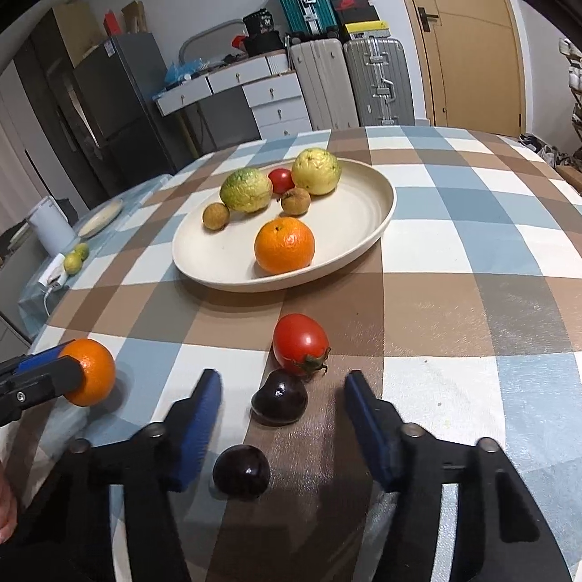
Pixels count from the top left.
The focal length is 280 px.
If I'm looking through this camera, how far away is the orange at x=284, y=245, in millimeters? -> Close to 170 millimeters.
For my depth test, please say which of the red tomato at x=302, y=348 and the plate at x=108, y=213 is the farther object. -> It's the plate.
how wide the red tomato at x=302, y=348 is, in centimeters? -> I'd put it at 2.8 centimeters.
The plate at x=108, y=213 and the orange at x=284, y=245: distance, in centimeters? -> Around 88.5 centimeters, point to point.
